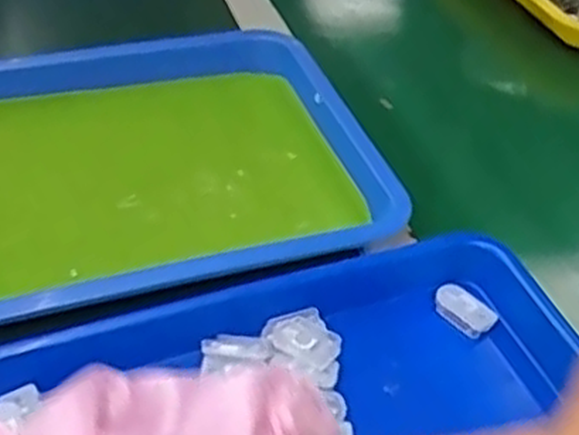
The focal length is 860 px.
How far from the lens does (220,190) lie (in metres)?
0.595

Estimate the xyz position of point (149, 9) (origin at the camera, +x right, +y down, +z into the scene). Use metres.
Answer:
(-0.149, -0.221, 0.918)

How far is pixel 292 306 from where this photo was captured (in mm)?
498

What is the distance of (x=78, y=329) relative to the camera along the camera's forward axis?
46.8cm

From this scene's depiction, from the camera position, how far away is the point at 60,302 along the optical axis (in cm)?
47.7

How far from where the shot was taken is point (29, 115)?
0.645m

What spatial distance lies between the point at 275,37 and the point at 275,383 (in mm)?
458

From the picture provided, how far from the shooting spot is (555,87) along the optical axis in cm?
84.0

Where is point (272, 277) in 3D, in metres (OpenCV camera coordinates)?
(-0.010, 0.034, 0.501)

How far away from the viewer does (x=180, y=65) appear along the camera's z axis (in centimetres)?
68.9

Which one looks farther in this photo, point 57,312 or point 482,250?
point 482,250

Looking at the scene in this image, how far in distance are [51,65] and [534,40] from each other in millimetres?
454

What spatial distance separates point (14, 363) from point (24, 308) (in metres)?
0.032

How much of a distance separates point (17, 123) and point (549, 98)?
0.507 m

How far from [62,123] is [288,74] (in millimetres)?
182

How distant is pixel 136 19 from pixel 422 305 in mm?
542

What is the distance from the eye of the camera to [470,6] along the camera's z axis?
35.77 inches

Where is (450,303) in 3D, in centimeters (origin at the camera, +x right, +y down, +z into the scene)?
(9.7, 5.2, 51.6)

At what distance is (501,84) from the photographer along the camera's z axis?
869 mm
